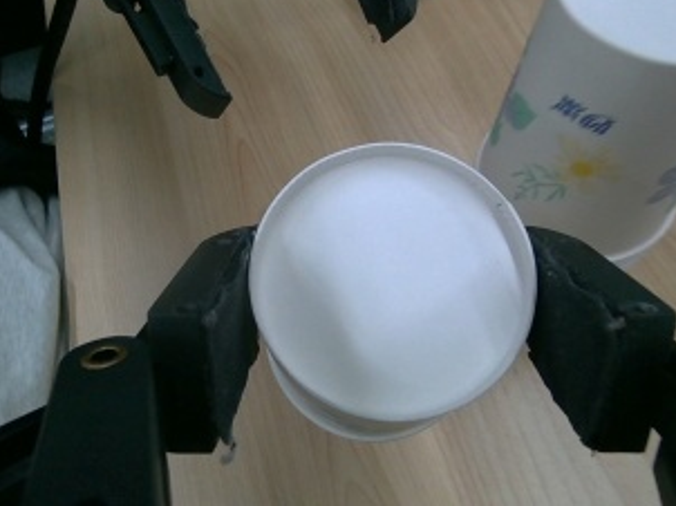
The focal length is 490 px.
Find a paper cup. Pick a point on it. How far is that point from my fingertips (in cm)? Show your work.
Where the fingertips would meet: at (386, 265), depth ~ 11.2 cm
Paper cup: at (392, 285), depth ~ 9.0 cm
Forward = object depth - fingertip depth = 9.0 - 11.2 = -2.2 cm
Right of the fingertips ~ -0.1 cm
Down from the fingertips ~ 0.2 cm
Distance = sqrt(forward**2 + right**2 + down**2) = sqrt((-2.2)**2 + (-0.1)**2 + 0.2**2) = 2.2 cm
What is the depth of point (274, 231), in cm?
9.2
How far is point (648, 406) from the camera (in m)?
0.072
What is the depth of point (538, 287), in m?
0.089
